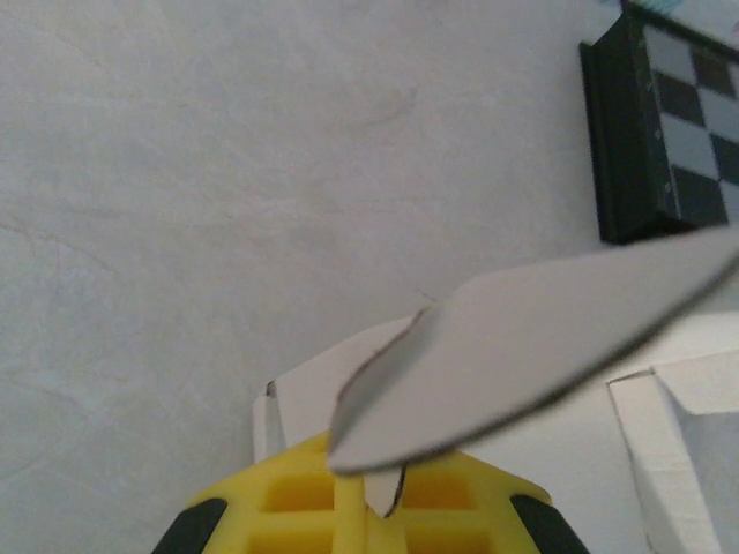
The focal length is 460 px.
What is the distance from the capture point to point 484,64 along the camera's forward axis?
313 mm

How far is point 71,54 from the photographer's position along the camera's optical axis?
0.717 feet

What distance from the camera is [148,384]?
0.18 m

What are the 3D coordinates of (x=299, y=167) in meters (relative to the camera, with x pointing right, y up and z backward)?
(-0.033, 0.058, -0.237)

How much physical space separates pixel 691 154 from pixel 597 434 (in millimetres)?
189

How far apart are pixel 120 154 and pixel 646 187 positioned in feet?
0.95

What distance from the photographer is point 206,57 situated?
0.24m

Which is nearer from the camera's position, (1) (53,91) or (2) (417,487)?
(2) (417,487)

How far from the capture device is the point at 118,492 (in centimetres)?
16.5

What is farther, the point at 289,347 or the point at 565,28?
the point at 565,28

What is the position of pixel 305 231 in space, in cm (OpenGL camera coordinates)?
(-2.9, 2.3, -22.6)

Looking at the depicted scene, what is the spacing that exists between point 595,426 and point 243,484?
0.705ft

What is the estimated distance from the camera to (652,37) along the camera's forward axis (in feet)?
1.04

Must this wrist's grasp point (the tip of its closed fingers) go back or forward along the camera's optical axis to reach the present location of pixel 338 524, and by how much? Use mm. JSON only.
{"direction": "back", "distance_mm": 35}

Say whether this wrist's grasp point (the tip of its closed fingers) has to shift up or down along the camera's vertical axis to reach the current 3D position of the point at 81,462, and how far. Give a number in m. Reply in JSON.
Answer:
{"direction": "down", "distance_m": 0.032}

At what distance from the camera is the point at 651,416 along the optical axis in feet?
0.74

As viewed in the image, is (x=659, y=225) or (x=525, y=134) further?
(x=525, y=134)

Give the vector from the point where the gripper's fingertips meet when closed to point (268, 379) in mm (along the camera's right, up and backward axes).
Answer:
(-42, -8, -103)

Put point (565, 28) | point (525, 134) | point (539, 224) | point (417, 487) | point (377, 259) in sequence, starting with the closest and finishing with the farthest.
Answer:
point (417, 487) < point (377, 259) < point (539, 224) < point (525, 134) < point (565, 28)

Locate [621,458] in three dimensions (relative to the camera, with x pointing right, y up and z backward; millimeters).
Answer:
(131, -91, -226)

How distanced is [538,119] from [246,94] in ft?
0.64

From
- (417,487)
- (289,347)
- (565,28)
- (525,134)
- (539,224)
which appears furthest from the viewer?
(565,28)

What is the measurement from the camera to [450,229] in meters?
0.25

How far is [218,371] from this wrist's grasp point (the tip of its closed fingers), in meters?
0.12

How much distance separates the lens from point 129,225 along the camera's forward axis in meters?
0.20

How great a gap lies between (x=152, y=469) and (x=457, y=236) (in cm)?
18.4

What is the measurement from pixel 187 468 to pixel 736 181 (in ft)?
1.17
